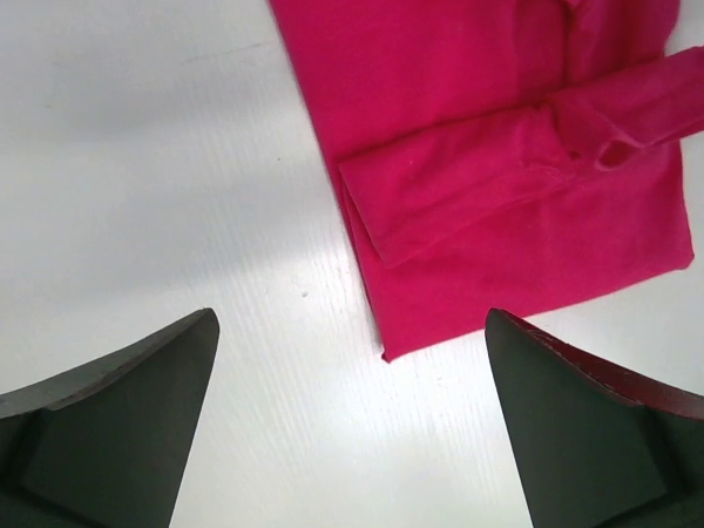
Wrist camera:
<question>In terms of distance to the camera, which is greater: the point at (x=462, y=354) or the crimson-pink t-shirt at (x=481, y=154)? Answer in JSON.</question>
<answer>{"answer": "point at (x=462, y=354)"}</answer>
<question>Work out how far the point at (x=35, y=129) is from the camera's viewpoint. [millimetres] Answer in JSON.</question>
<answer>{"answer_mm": 224}</answer>
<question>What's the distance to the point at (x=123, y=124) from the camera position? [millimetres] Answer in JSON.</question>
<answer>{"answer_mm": 231}</answer>
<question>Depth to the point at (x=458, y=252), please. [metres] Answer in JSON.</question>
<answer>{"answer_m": 0.277}</answer>
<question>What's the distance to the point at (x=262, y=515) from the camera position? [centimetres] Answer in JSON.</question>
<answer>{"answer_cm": 34.3}</answer>
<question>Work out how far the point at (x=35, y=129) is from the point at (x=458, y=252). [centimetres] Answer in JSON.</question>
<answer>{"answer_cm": 23.3}</answer>
